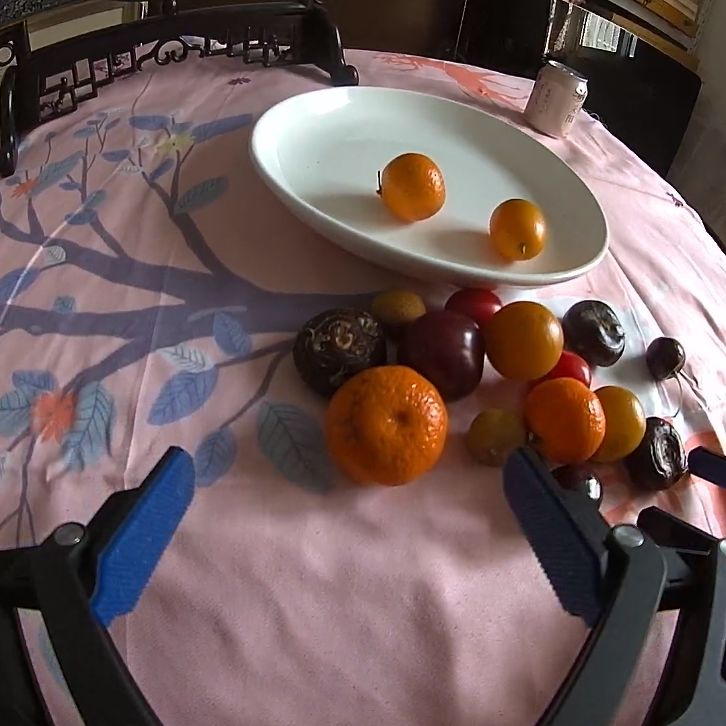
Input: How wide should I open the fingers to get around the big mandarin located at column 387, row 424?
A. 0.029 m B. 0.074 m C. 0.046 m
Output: C
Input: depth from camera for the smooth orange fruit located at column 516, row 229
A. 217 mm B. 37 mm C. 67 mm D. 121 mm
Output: A
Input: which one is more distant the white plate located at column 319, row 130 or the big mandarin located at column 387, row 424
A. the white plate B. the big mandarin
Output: A
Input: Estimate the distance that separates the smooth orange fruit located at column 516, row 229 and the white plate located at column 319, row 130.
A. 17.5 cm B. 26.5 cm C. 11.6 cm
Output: A
